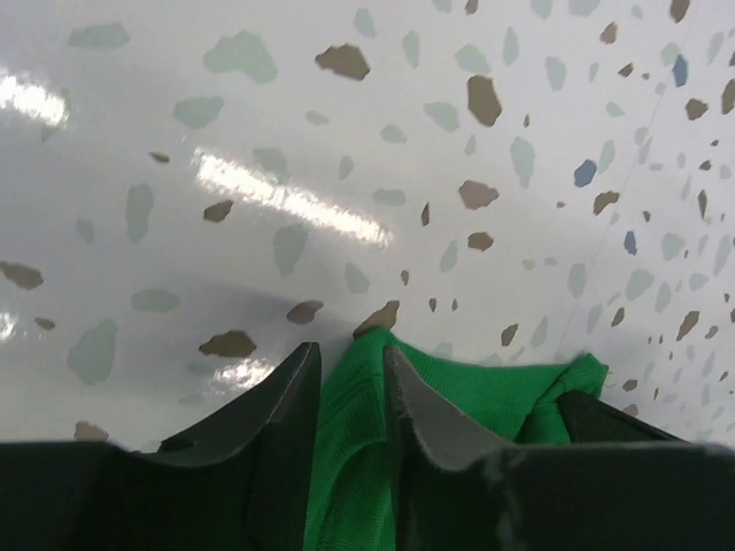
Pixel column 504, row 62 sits 18.3 centimeters from the camera.
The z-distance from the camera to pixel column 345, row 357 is 18.0 centimeters.
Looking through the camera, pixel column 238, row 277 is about 15.5 centimeters away.
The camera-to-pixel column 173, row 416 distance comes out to 15.6 centimeters.
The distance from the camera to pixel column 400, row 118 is 16.8 centimeters.
